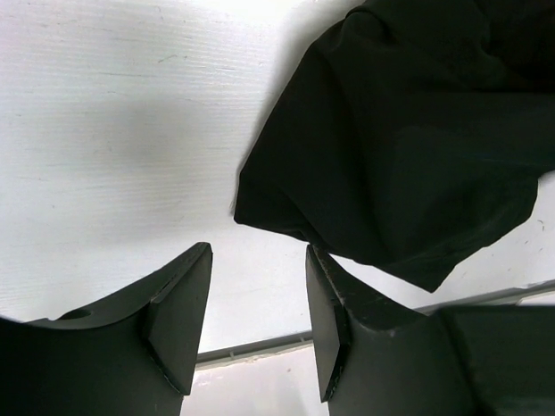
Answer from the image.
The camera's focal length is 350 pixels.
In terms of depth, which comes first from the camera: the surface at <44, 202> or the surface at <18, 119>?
The surface at <18, 119>
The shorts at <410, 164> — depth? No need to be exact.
22 cm
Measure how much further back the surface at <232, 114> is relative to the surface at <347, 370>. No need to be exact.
16 cm
